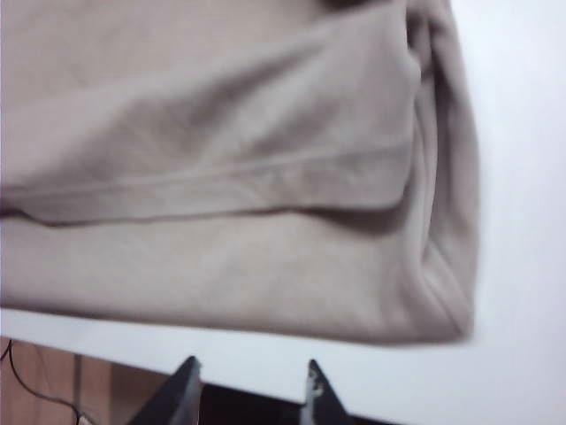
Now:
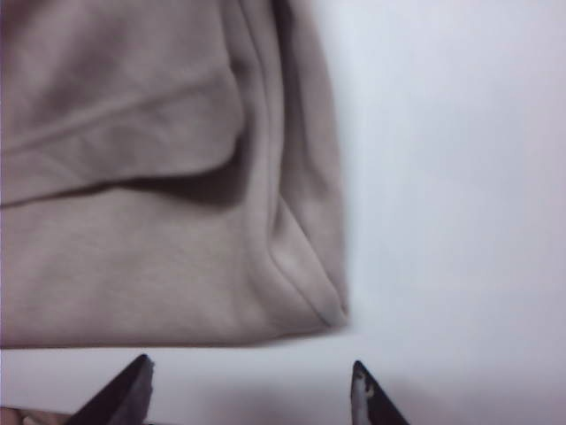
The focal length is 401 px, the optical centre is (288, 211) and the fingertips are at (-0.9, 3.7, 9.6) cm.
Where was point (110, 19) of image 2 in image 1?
[327, 98]
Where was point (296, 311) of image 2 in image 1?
[438, 319]
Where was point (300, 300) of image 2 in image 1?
[442, 311]
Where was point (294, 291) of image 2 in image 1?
[438, 304]
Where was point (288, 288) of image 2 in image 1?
[434, 300]
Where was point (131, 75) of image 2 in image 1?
[334, 137]
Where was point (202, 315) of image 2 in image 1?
[354, 314]
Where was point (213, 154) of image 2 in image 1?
[388, 195]
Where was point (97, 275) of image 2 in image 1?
[268, 275]
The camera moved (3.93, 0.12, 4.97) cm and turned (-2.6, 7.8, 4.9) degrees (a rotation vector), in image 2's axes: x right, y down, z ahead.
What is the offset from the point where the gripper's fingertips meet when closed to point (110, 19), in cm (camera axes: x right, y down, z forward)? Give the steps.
Same point in image 1: (327, 98)
Lens distortion: small
Without the rotation = (327, 98) rotated by (2.6, -7.8, -4.9) degrees = (262, 78)
Parallax in x = 262 − 110 = 152 px
Pixels from centre = 262 − 288 = -26 px
Depth = (focal length × move right − pixels from centre × move ahead) ÷ parallax = (401 × 3.93 − (-26) × 4.97) ÷ 152 = (1575.93 − (-129.22)) ÷ 152 = 1705.15 ÷ 152 = 11.2 cm
Right of the camera = (x − centre x) × depth ÷ focal length = (110 − 288) × 11.2 ÷ 401 = -5.0 cm
Down from the camera = (y − centre y) × depth ÷ focal length = (19 − 211) × 11.2 ÷ 401 = -5.4 cm
From the fingertips = (right, down, depth) − fingertips = (-5.0, -5.4, 11.2) − (-0.9, 3.7, 9.6) = (-4.1, -9.1, 1.6) cm
Would the fingertips close on that exact spot? no
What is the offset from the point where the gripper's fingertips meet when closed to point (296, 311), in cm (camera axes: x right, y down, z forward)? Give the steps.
Same point in image 1: (438, 319)
Lens distortion: small
Without the rotation = (438, 319) rotated by (2.6, -7.8, -4.9) degrees = (385, 286)
Parallax in x = 385 − 296 = 89 px
Pixels from centre = 385 − 288 = 97 px
Depth = (focal length × move right − pixels from centre × move ahead) ÷ parallax = (401 × 3.93 − 97 × 4.97) ÷ 89 = (1575.93 − 482.09) ÷ 89 = 1093.84 ÷ 89 = 12.3 cm
Right of the camera = (x − centre x) × depth ÷ focal length = (296 − 288) × 12.3 ÷ 401 = 0.2 cm
Down from the camera = (y − centre y) × depth ÷ focal length = (311 − 211) × 12.3 ÷ 401 = 3.1 cm
From the fingertips = (right, down, depth) − fingertips = (0.2, 3.1, 12.3) − (-0.9, 3.7, 9.6) = (1.1, -0.6, 2.7) cm
Would the fingertips close on that exact spot? no
